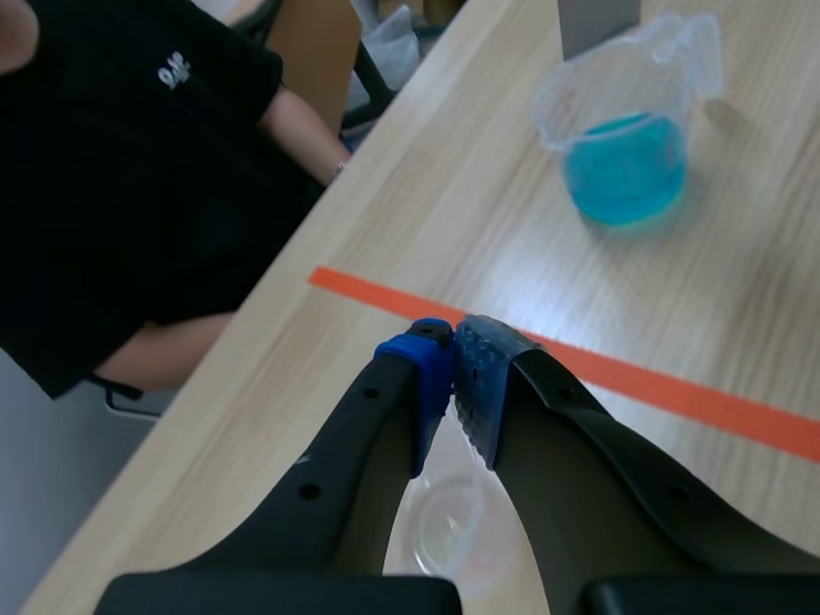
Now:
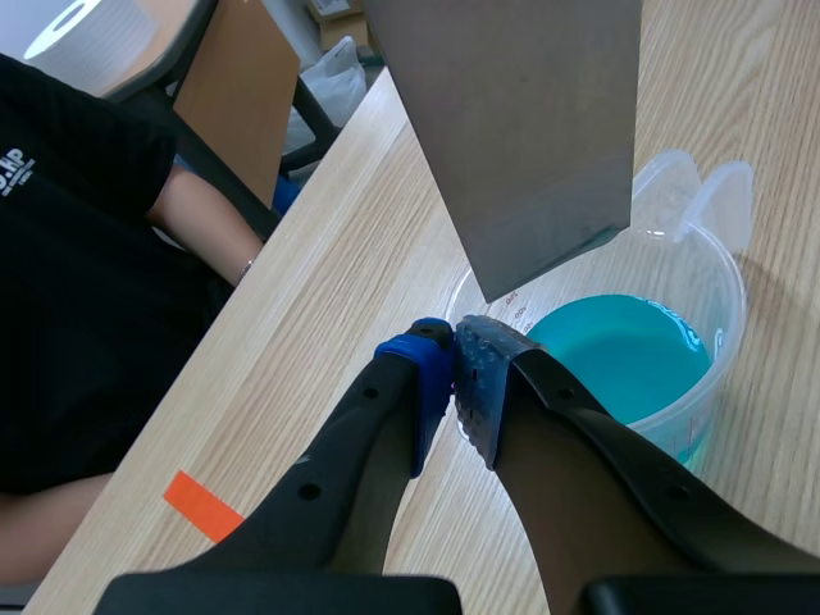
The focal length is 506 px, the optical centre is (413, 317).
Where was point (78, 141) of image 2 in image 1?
[217, 55]
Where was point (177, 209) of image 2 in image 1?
[281, 121]
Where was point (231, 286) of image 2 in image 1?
[322, 187]
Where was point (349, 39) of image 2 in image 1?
[405, 7]
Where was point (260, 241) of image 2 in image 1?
[346, 156]
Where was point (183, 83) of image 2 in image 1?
[269, 33]
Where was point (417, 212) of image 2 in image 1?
[493, 96]
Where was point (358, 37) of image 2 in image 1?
[413, 6]
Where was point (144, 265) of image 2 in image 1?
[261, 156]
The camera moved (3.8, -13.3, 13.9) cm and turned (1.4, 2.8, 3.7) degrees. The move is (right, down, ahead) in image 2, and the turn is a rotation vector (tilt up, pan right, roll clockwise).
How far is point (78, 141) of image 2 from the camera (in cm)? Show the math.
Same point in image 1: (217, 55)
Lens distortion: small
Without the rotation = (217, 55) rotated by (-1.4, -2.8, -3.7) degrees = (174, 79)
Shift in x = 174 - 78 = 96 px
Pixels from centre = 174 - 413 = -239 px
Depth = (focal length × move right - pixels from centre × move ahead) / shift = (506 × 3.8 - (-239) × 13.9) / 96 = (1922.8 - (-3322.1)) / 96 = 5244.9 / 96 = 54.6 cm
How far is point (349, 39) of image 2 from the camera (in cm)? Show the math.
Same point in image 1: (405, 7)
Lens distortion: small
Without the rotation = (405, 7) rotated by (-1.4, -2.8, -3.7) degrees = (361, 25)
Shift in y = 25 - 39 = -14 px
Pixels from centre = 25 - 317 = -292 px
Depth = (focal length × move down - pixels from centre × move ahead) / shift = (506 × (-13.3) - (-292) × 13.9) / (-14) = (-6729.8 - (-4058.8)) / (-14) = -2671 / (-14) = 190.8 cm
